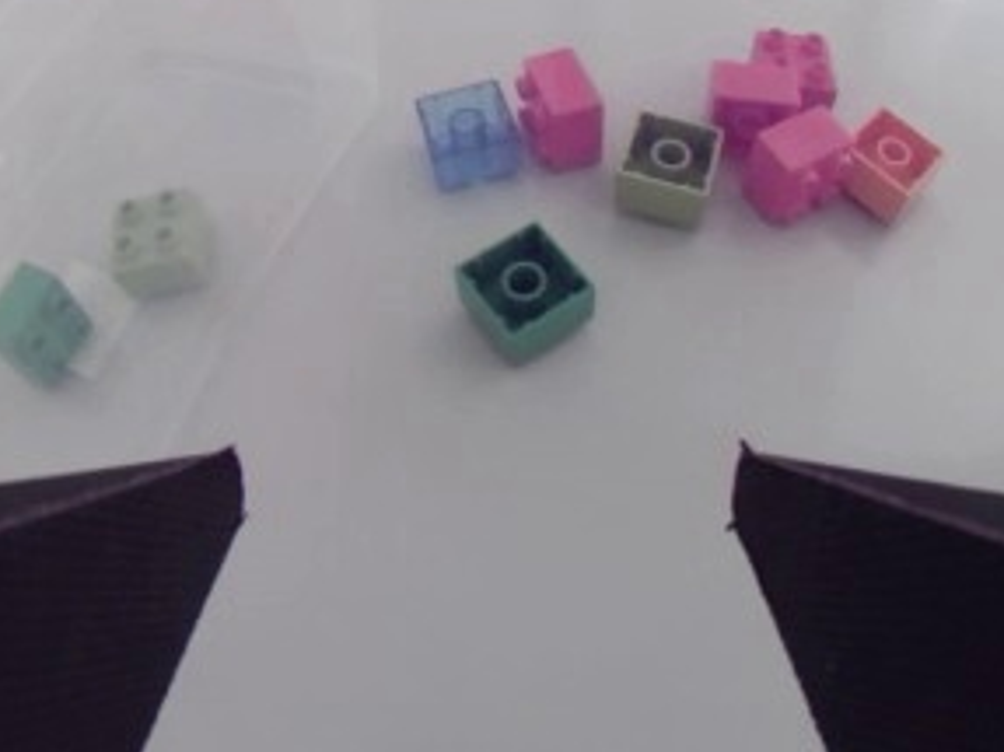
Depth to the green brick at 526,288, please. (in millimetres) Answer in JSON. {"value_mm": 248}
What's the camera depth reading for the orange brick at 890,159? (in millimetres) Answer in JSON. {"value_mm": 267}
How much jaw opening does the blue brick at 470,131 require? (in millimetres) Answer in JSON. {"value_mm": 33}
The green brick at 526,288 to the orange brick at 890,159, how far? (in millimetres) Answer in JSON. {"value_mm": 147}
